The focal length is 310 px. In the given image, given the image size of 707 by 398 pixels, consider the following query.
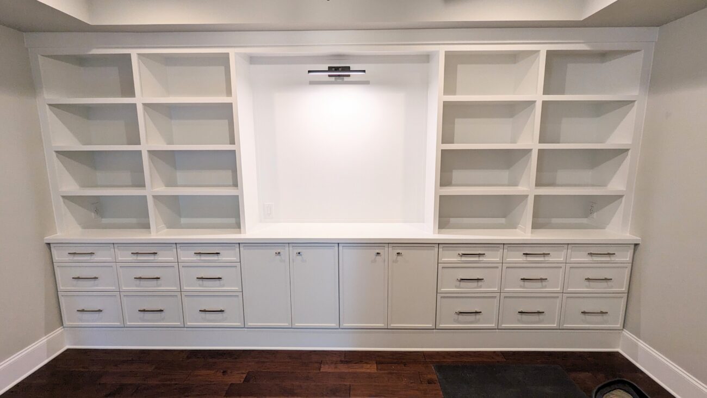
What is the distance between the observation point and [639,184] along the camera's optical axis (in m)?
2.43

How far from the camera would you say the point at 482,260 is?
2484mm

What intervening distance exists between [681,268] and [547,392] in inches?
47.9

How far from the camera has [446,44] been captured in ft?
7.71

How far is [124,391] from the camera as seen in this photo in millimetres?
2166

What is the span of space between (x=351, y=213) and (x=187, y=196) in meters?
1.53

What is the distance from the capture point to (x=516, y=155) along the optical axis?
268cm

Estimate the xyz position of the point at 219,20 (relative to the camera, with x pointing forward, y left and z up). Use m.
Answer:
(2.20, 0.94, 1.25)

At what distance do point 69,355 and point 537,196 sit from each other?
4.19 meters

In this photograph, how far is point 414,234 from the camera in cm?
255

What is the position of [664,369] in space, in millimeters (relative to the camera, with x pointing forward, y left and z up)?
(2188, -2172, -1191)

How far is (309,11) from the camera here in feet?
7.14

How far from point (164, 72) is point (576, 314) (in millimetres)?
3978

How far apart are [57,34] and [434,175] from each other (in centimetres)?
307

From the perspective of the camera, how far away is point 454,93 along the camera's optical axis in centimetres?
270

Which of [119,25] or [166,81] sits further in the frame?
[166,81]

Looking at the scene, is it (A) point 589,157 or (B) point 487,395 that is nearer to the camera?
(B) point 487,395

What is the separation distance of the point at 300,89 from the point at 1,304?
2690 millimetres

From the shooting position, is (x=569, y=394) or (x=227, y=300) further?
(x=227, y=300)

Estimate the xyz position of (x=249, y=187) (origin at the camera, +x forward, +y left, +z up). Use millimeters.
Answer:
(2689, 893, 103)

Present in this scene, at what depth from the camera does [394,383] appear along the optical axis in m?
2.23
